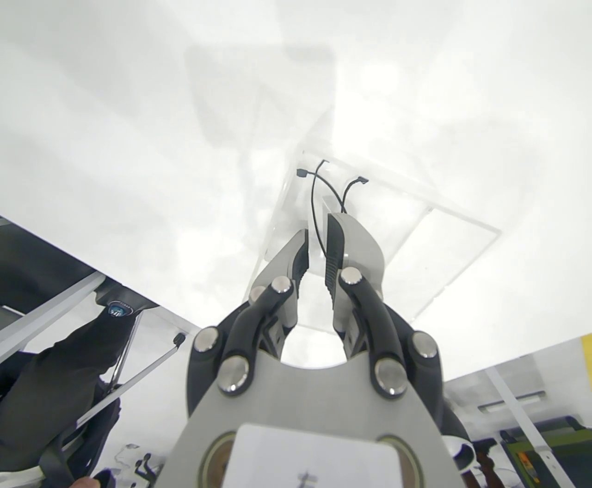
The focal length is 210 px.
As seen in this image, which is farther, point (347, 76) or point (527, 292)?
point (527, 292)

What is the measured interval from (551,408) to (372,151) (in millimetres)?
2862

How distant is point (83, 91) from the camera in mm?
101

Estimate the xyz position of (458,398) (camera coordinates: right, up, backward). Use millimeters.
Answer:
(1120, -1321, -1601)

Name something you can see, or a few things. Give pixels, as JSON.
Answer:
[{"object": "clear acrylic tray", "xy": [467, 240]}]

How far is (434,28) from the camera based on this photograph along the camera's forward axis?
3.50 inches

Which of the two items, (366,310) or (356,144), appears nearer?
(366,310)

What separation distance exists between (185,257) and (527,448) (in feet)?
10.093

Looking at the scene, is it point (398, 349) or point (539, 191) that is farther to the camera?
point (539, 191)

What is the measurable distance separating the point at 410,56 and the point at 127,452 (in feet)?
13.767

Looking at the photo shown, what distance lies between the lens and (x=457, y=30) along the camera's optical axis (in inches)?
3.51

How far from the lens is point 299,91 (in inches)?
3.96

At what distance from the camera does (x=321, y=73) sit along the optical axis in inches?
3.83

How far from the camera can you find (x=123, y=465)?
8.525 feet

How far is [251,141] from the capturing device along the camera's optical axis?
0.368ft

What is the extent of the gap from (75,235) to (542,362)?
2212 millimetres

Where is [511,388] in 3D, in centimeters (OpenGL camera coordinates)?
(144.0, -117.1, -149.6)

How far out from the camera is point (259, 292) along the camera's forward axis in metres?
0.083
